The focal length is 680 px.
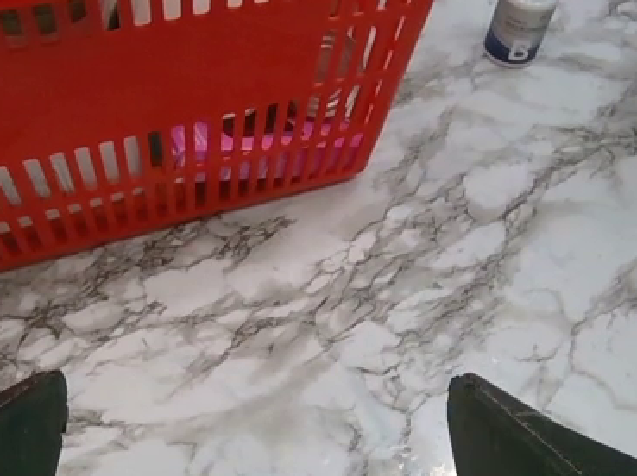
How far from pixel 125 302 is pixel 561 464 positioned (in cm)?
40.9

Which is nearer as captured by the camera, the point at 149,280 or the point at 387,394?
the point at 387,394

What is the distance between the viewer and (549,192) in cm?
56.7

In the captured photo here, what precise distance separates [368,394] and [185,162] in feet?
0.636

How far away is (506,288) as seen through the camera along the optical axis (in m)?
0.501

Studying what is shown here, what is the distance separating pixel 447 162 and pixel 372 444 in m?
0.262

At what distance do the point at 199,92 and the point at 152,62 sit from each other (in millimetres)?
39

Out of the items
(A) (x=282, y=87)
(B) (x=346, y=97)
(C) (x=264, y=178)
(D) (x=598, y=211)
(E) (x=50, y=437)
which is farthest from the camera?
(D) (x=598, y=211)

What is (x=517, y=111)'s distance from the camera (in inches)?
24.72

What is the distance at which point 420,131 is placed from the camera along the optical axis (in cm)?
59.9

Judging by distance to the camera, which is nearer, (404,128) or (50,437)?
(50,437)

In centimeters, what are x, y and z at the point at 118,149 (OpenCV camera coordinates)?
(-12.2, -5.4, 41.2)

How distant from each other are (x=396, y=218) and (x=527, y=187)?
0.119 metres

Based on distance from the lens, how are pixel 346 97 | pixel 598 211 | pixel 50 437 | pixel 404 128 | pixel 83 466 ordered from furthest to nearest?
pixel 404 128 → pixel 598 211 → pixel 346 97 → pixel 83 466 → pixel 50 437

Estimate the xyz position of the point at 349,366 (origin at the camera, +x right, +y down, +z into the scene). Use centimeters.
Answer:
(2.1, 8.6, 44.8)

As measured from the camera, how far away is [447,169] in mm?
573

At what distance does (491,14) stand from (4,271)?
1.743 ft

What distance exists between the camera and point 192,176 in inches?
18.15

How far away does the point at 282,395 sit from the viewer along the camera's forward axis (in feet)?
1.413

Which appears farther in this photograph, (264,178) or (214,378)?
(264,178)

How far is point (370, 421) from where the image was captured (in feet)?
1.395

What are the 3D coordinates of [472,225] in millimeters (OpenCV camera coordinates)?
(119, -9, 538)

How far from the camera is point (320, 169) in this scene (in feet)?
1.706
